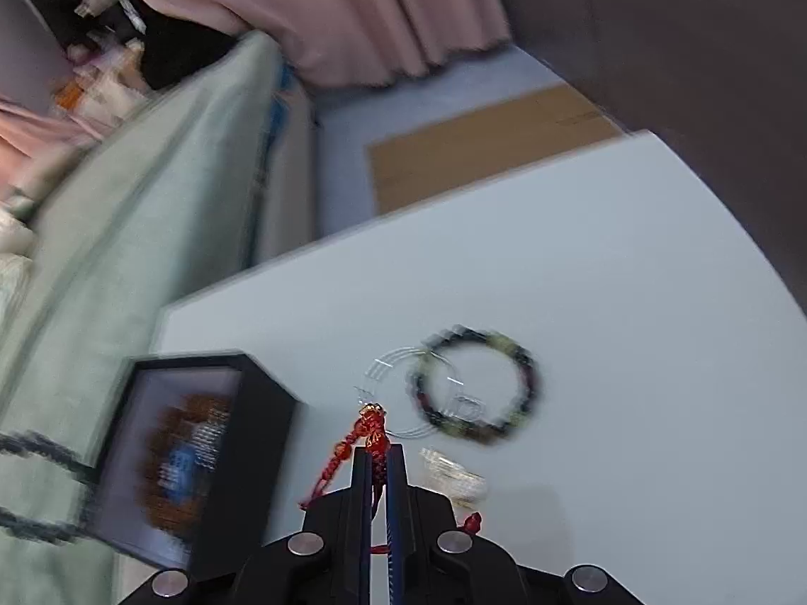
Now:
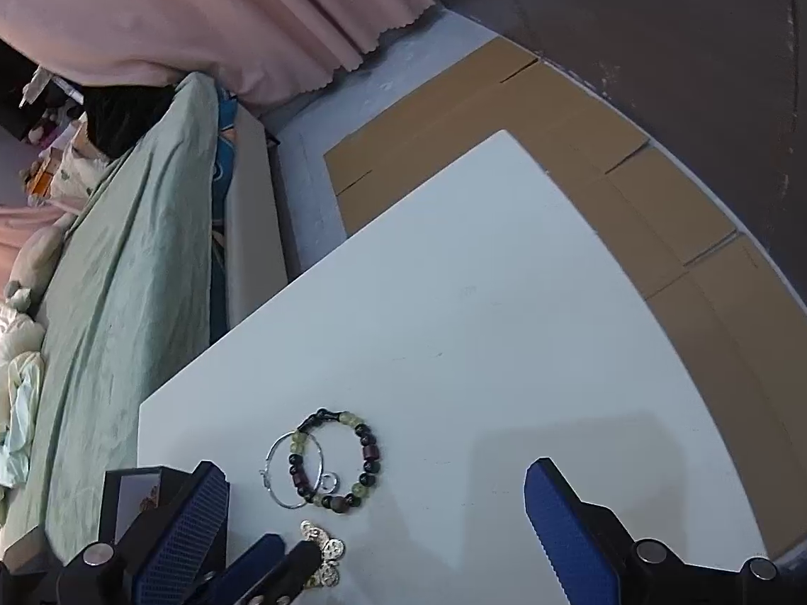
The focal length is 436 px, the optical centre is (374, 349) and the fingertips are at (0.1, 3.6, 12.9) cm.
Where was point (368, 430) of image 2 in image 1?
[528, 355]
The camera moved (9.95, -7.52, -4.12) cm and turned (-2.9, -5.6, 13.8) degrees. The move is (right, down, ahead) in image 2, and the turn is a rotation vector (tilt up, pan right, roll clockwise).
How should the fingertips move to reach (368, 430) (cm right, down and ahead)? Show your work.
In image 1: (528, 355)
Lens distortion: small
With the camera's turn undone = (528, 355) rotated by (2.9, 5.6, -13.8) degrees = (572, 289)
Shift in x = 572 - 368 = 204 px
Pixels from centre = 572 - 374 = 198 px
Depth = (focal length * move right - pixels from centre * move ahead) / shift = (436 * 9.95 - 198 * (-4.12)) / 204 = (4338.2 - (-815.76)) / 204 = 5153.96 / 204 = 25.3 cm
Right of the camera = (x - centre x) * depth / focal length = (368 - 374) * 25.3 / 436 = -0.3 cm
Down from the camera = (y - centre y) * depth / focal length = (430 - 349) * 25.3 / 436 = 4.7 cm
Offset = (right, down, depth) - fingertips = (-0.3, 4.7, 25.3) - (0.1, 3.6, 12.9) = (-0.4, 1.1, 12.4) cm
Would the fingertips close on that exact spot? no
